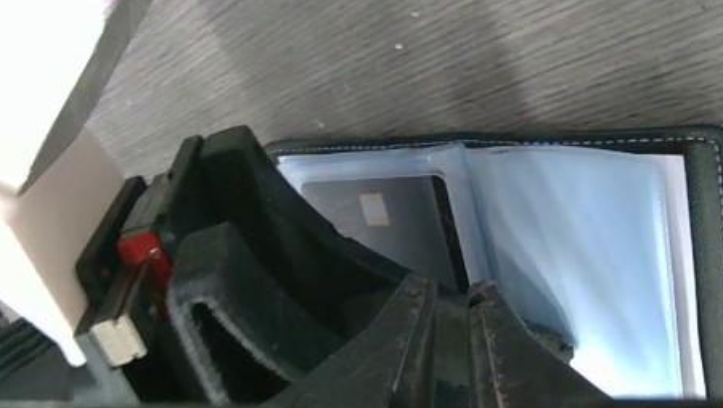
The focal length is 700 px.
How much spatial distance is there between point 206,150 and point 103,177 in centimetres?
2.7

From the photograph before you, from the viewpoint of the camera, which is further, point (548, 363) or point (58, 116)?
point (58, 116)

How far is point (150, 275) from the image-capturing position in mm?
137

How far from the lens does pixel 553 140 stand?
0.188 m

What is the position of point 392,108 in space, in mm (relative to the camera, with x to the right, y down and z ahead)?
(10, -30, 216)

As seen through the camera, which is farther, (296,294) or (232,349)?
(296,294)

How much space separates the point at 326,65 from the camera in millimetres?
225

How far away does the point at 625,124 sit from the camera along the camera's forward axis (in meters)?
0.173

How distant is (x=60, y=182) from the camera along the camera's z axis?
0.462ft

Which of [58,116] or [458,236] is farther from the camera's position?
[458,236]

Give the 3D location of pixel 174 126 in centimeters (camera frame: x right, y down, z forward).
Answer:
(-7.1, -3.0, 28.3)

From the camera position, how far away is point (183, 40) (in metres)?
0.259

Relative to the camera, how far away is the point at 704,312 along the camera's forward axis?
173 mm

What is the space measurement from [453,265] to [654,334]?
2.46 inches

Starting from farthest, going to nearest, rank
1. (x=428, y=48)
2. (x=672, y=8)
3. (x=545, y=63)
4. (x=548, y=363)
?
(x=428, y=48) → (x=545, y=63) → (x=672, y=8) → (x=548, y=363)

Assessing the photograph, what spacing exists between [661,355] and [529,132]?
7.2cm

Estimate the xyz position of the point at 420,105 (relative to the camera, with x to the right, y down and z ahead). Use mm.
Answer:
(18, -30, 210)

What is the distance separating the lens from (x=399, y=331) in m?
0.108

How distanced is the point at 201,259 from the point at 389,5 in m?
0.107

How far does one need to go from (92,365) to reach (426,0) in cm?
12.5

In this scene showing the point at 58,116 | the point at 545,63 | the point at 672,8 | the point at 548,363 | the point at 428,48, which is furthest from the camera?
the point at 428,48

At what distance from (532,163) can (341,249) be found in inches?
2.27

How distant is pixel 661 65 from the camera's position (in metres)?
0.161
